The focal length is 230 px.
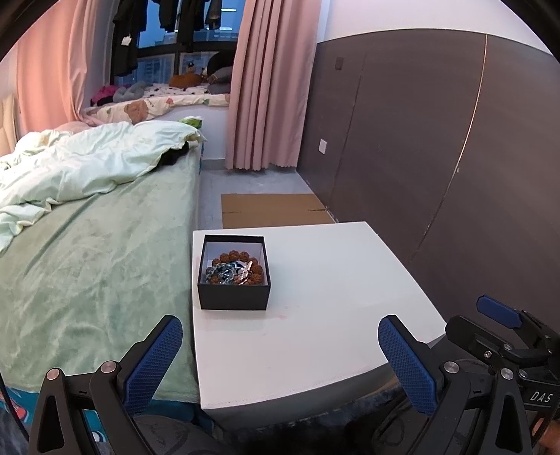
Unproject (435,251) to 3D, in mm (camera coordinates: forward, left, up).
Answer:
(723, -573, -78)

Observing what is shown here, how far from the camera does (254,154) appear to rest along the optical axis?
1781 millimetres

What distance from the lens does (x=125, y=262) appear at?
38.2 cm

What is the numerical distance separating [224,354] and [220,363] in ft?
0.050

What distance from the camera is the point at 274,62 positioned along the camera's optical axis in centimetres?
139.4

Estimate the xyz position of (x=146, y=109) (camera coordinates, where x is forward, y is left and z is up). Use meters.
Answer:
(1.433, 1.017, 0.942)

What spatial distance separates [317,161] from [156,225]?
1.379m

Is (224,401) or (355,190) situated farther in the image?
(355,190)

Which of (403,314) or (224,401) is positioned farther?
(403,314)

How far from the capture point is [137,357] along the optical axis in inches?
2.66

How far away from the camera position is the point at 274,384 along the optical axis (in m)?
0.249

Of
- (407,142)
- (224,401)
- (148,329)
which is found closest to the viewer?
(224,401)

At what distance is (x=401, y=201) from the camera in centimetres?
90.5

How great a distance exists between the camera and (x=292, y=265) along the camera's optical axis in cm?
44.5

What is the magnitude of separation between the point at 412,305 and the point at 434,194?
540 millimetres

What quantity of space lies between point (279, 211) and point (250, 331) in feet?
3.894

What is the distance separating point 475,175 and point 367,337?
0.635 m

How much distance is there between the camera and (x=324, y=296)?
1.285 ft

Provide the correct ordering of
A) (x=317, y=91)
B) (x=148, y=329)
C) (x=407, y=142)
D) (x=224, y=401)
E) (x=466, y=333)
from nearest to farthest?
(x=466, y=333) < (x=224, y=401) < (x=148, y=329) < (x=407, y=142) < (x=317, y=91)

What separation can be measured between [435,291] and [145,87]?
9.152 feet

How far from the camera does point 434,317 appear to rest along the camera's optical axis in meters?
0.358

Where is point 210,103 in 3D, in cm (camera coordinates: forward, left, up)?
(157.0, 52.9, 97.0)

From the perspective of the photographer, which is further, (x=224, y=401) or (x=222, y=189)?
(x=222, y=189)
